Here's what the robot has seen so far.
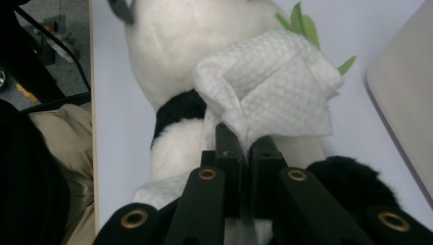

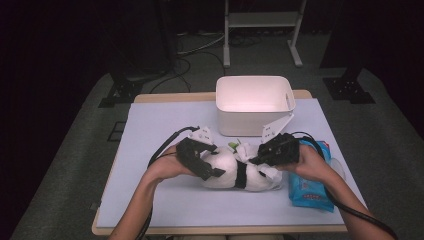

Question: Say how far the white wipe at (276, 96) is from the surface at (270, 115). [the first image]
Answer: 0.9 centimeters

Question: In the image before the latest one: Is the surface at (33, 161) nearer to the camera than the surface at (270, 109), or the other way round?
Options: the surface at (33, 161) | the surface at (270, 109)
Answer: the surface at (270, 109)

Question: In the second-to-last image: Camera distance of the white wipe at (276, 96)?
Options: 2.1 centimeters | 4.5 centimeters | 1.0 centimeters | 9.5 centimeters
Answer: 9.5 centimeters

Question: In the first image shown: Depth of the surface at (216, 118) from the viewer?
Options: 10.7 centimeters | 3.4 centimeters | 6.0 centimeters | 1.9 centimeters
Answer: 10.7 centimeters

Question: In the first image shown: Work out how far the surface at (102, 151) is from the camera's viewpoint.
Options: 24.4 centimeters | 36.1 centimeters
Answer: 24.4 centimeters

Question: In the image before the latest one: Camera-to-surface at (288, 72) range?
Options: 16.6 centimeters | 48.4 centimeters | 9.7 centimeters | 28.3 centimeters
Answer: 9.7 centimeters

